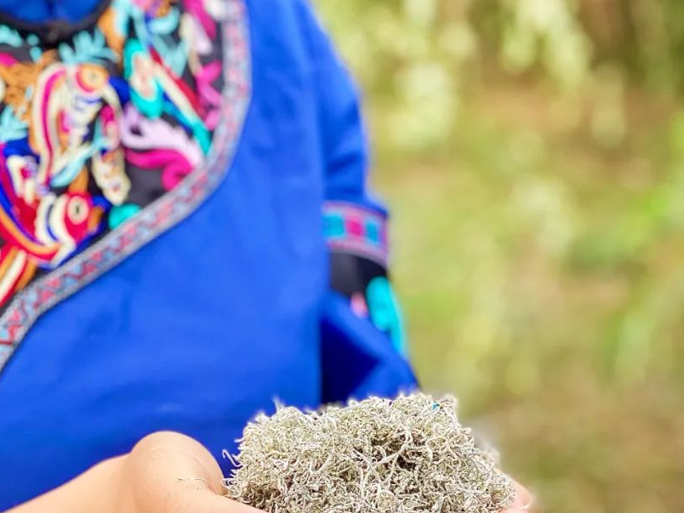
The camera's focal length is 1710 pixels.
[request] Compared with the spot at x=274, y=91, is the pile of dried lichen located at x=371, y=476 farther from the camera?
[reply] No.
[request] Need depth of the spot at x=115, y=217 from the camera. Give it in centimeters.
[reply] The spot at x=115, y=217 has a depth from the camera of 96.8 cm.
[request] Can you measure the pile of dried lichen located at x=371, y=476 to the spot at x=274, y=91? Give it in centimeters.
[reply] The segment joining the pile of dried lichen located at x=371, y=476 and the spot at x=274, y=91 has a length of 33.4 cm.
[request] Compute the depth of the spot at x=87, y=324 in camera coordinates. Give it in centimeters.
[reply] The range from the camera to the spot at x=87, y=324 is 93.9 cm.
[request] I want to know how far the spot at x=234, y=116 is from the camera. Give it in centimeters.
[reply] The distance between the lens and the spot at x=234, y=116 is 104.1 cm.
